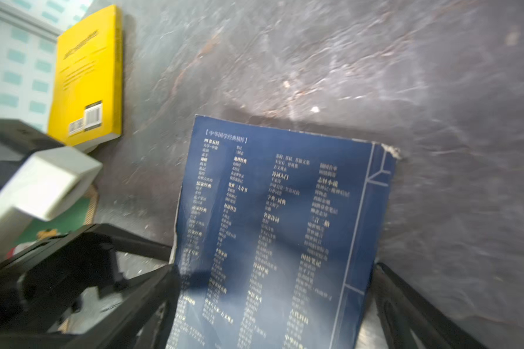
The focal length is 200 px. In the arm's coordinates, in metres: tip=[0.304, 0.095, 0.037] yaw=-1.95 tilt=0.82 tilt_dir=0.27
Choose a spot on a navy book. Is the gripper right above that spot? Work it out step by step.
Navy book: at (282, 204)
Going straight down, the gripper lands at: (282, 276)
Gap right in the picture: about 0.002 m
Gap up in the picture: about 0.033 m
Picture right, in the arm's axes = (cos(yaw), sin(yaw)) = (cos(-1.95), sin(-1.95)) = (-0.370, -0.929)
Picture up, in the arm's axes = (-sin(yaw), cos(yaw)) = (0.929, -0.370)
Move = gap right * picture right + gap up * picture up = 0.002 * (-0.370, -0.929) + 0.033 * (0.929, -0.370) = (0.030, -0.014) m
New position = tip + move = (0.304, 0.095) + (0.030, -0.014) = (0.334, 0.081) m
Length of the move = sqrt(0.030^2 + (-0.014)^2) = 0.033 m
Lined up (within 0.02 m)? 0.033 >= 0.02, so no
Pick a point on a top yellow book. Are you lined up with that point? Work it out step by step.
Top yellow book: at (85, 119)
Going straight down, the gripper lands at: (282, 276)
Gap right in the picture: about -0.337 m
Gap up in the picture: about 0.144 m
Picture right, in the arm's axes = (cos(yaw), sin(yaw)) = (cos(-1.95), sin(-1.95)) = (-0.370, -0.929)
Picture up, in the arm's axes = (-sin(yaw), cos(yaw)) = (0.929, -0.370)
Move = gap right * picture right + gap up * picture up = -0.337 * (-0.370, -0.929) + 0.144 * (0.929, -0.370) = (0.258, 0.260) m
New position = tip + move = (0.304, 0.095) + (0.258, 0.260) = (0.562, 0.355) m
Length of the move = sqrt(0.258^2 + 0.260^2) = 0.366 m
Lined up (within 0.02 m)? 0.366 >= 0.02, so no
